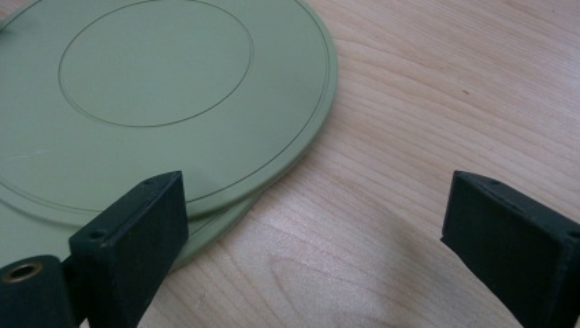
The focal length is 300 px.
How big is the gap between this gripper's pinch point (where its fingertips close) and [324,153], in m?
0.02

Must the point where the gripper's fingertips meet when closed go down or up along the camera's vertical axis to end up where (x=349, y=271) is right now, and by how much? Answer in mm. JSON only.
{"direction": "down", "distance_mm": 32}

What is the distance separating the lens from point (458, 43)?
0.563 feet

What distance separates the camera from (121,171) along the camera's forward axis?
0.315ft

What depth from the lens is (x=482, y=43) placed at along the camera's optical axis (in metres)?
0.17

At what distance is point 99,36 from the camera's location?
131mm

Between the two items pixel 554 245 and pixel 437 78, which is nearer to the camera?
pixel 554 245

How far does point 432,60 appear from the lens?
0.16 m

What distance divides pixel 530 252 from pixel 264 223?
8.0cm

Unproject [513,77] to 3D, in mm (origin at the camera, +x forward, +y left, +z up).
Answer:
(160, -121, 47)

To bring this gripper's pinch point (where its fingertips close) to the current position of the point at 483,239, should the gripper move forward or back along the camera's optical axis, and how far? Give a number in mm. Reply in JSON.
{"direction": "back", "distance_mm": 37}

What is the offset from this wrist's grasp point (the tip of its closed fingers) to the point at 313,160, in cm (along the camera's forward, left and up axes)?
(1.6, -0.2, 0.8)

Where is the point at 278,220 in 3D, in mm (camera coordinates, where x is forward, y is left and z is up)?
(115, 4, -22)

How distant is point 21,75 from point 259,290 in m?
0.12

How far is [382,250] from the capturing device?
0.364ft

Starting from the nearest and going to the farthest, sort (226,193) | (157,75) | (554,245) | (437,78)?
1. (554,245)
2. (226,193)
3. (157,75)
4. (437,78)

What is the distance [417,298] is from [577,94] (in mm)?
145

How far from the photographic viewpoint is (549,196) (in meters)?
0.12

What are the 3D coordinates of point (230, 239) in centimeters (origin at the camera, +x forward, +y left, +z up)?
(11.1, 2.2, -2.8)

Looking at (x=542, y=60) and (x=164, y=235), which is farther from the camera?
(x=542, y=60)

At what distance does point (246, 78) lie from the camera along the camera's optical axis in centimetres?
12.0

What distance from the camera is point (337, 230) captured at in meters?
0.11

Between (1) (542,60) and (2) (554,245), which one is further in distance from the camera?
(1) (542,60)

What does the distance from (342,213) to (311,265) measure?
0.02 metres

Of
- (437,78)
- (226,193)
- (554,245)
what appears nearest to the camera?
(554,245)

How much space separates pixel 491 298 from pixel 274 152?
0.09 meters

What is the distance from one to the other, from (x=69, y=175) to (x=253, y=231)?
0.208 feet
